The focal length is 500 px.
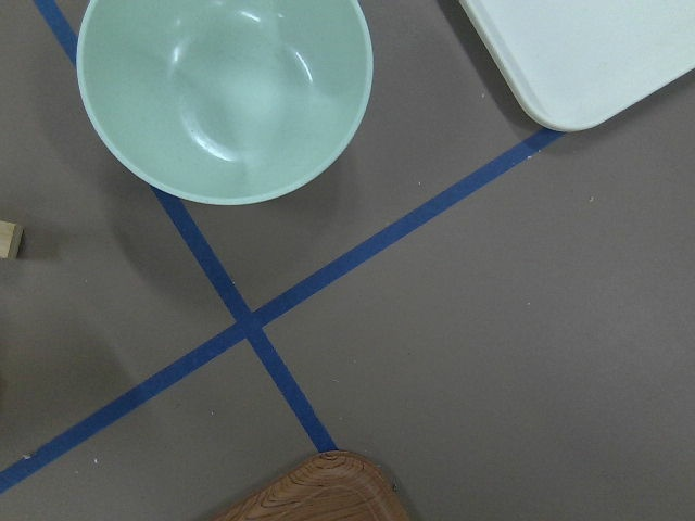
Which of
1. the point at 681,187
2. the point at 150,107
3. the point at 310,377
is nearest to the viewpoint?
the point at 150,107

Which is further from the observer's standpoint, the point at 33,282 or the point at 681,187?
the point at 681,187

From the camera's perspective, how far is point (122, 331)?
276 mm

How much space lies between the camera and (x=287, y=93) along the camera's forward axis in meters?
0.274

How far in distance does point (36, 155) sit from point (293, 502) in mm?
234

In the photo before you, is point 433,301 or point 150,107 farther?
point 433,301

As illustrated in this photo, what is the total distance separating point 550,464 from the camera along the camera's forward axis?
0.954 feet

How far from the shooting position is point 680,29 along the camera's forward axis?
0.306 metres

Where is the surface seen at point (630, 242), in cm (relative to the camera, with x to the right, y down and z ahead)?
(16.9, -1.2, 30.1)

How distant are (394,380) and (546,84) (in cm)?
19.5

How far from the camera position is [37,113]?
0.278 meters

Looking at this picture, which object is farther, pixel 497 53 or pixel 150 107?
pixel 497 53

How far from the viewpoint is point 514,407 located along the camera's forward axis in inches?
11.46

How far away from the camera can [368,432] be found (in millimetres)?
284

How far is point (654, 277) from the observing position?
302mm

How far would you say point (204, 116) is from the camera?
10.66 inches

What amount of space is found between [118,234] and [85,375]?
7.8 centimetres

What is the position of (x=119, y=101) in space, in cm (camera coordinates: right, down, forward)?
(-10.9, -7.8, 24.2)

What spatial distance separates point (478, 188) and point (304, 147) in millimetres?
106

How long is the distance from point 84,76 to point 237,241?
10.8 cm

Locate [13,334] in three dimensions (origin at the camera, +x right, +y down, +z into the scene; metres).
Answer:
(-0.181, 0.039, 0.272)

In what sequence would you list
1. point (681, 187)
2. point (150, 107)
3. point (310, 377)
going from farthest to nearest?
point (681, 187) → point (310, 377) → point (150, 107)

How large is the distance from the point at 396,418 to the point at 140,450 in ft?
0.465
